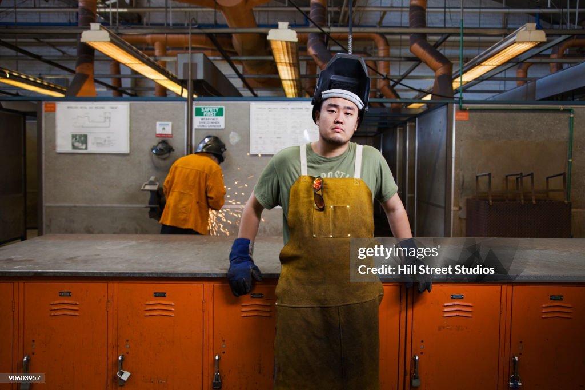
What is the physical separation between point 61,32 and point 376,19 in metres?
6.96

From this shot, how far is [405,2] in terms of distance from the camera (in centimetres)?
892

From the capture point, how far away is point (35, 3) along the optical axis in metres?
9.51

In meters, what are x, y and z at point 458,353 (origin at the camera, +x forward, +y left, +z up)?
(2.05, -0.86, -0.82)

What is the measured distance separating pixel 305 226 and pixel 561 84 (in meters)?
6.16

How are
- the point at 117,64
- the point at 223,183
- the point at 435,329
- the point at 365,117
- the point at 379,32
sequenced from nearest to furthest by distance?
1. the point at 435,329
2. the point at 223,183
3. the point at 379,32
4. the point at 365,117
5. the point at 117,64

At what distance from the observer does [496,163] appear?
4.45m

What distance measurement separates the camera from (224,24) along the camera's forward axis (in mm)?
8992

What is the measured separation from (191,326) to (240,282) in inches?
17.3

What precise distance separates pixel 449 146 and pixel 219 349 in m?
3.51

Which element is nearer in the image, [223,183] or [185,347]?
[185,347]

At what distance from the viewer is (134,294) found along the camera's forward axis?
2.03 m

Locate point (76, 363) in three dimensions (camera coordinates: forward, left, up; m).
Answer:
(2.04, 1.12, -0.88)

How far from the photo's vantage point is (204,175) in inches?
144

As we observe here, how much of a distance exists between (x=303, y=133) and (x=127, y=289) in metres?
2.66

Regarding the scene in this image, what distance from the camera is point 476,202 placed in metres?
4.07

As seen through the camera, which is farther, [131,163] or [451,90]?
[451,90]

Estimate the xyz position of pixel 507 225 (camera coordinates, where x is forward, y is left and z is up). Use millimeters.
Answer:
(3744, -2048, -286)

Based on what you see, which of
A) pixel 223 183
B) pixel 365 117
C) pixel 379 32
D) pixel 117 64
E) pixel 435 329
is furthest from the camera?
pixel 117 64

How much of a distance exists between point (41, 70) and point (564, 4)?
12616mm

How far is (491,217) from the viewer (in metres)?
3.78

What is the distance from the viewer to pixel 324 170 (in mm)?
1664

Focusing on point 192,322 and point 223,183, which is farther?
point 223,183
